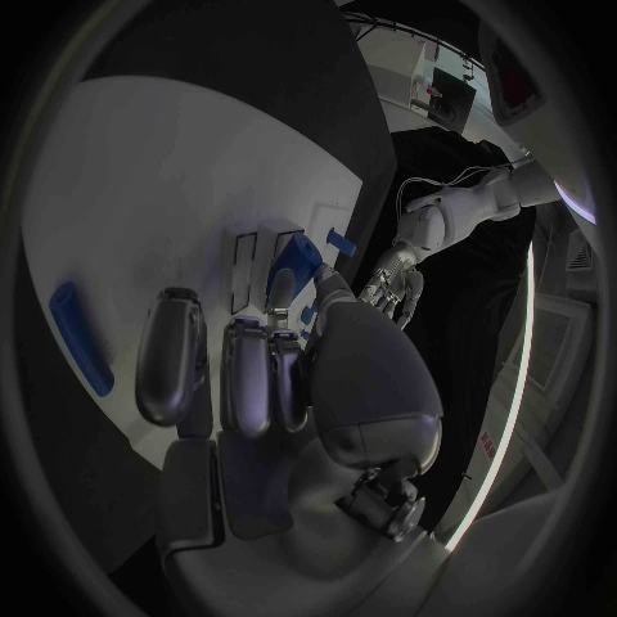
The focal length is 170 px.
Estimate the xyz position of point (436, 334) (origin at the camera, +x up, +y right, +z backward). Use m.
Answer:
(-0.095, 0.599, -0.649)

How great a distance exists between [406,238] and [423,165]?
1.004 meters

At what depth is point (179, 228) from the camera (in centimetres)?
7.4

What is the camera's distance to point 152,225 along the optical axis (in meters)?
0.060

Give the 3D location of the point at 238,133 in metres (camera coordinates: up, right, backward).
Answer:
(0.078, -0.036, -0.074)

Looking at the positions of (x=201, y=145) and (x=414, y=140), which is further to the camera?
(x=414, y=140)

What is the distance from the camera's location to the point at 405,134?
91.4 centimetres

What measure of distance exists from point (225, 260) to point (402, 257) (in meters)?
0.353

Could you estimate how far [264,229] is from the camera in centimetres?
13.1

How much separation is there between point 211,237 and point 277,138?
70 mm

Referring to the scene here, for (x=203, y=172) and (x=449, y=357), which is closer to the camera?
(x=203, y=172)

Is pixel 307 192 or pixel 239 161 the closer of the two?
pixel 239 161

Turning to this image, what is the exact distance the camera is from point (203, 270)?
10.0cm

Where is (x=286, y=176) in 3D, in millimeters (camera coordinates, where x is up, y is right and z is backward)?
(84, -14, -123)

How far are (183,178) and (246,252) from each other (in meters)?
0.067

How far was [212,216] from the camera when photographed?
0.088m

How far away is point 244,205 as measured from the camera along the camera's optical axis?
10.5cm

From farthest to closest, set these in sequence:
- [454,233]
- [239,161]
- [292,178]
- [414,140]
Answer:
[414,140] → [454,233] → [292,178] → [239,161]

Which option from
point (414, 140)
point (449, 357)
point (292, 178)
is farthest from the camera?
point (414, 140)

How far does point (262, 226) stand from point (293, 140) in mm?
60

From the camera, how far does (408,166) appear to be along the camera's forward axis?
89.6cm

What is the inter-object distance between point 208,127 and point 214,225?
0.045m

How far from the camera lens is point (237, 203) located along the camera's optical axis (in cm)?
9.9
